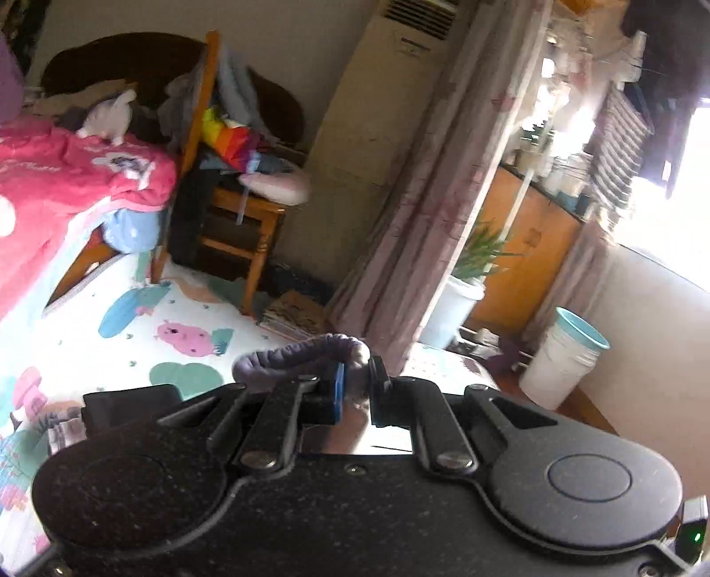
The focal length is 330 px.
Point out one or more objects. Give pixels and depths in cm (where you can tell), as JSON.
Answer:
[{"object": "curtain", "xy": [422, 200], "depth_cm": 98.2}, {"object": "pink blanket", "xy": [67, 178]}, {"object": "wooden chair", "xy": [259, 255], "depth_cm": 106.6}, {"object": "play mat", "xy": [133, 337], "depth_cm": 77.3}]

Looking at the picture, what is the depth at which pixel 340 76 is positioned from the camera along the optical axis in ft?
4.440

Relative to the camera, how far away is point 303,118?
4.635ft

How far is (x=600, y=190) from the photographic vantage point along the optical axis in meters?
1.381

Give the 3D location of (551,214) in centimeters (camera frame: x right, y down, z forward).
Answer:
(116.4, -44.2, 169.1)

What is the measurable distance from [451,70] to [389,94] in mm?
347

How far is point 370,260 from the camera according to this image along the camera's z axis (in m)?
1.089

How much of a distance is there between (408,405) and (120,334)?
96.0 centimetres

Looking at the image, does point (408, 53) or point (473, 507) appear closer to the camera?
point (473, 507)

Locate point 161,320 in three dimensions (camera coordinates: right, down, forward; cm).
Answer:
(-61.2, 10.1, 90.0)

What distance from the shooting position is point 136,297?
916mm

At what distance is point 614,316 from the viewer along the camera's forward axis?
1480 millimetres

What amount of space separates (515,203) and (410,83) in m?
0.783

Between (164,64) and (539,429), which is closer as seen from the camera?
(539,429)

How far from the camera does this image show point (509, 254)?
66.66 inches

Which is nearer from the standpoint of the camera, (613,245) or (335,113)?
(335,113)

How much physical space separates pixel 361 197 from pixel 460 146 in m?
0.605

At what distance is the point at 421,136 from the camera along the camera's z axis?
111.1 cm
